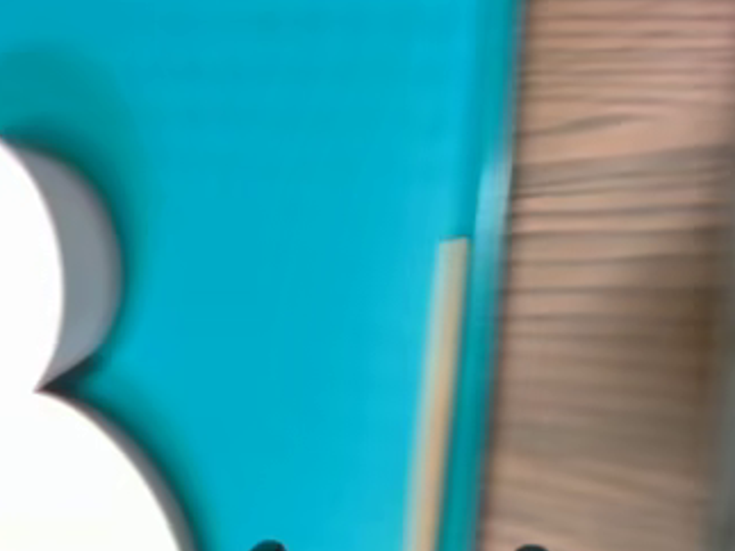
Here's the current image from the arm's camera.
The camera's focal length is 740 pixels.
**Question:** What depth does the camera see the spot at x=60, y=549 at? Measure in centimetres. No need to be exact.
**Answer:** 35 centimetres.

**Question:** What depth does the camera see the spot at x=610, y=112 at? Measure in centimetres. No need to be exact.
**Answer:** 24 centimetres.

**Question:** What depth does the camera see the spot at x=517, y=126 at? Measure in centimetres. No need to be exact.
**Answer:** 25 centimetres.

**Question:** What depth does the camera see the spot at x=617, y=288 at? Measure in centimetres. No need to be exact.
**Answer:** 24 centimetres.

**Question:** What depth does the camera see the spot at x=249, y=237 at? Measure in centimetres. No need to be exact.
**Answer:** 30 centimetres.

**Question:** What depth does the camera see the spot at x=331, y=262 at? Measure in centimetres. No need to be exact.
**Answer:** 29 centimetres.

